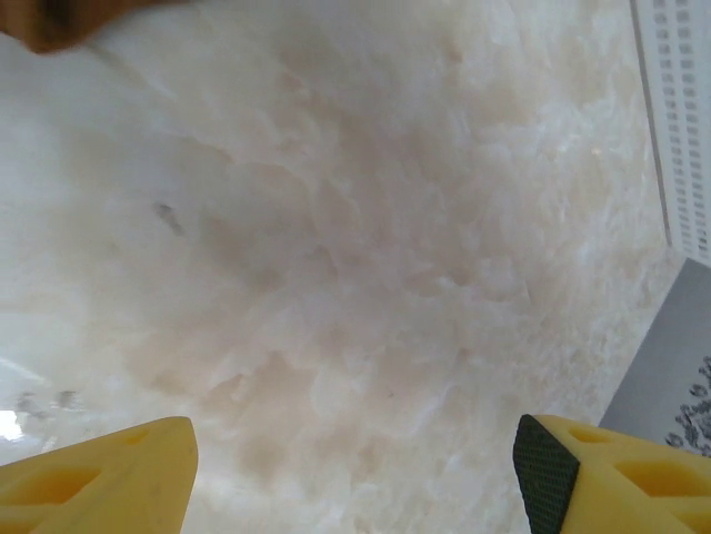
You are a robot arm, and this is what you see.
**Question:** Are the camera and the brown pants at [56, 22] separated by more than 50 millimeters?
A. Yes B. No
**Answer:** A

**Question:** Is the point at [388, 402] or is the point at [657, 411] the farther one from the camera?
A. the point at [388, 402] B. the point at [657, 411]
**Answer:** B

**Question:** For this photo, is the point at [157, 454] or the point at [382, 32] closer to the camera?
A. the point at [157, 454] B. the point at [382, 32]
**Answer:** A

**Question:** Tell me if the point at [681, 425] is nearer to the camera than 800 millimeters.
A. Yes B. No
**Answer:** A

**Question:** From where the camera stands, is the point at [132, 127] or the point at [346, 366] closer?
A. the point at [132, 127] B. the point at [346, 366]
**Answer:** A

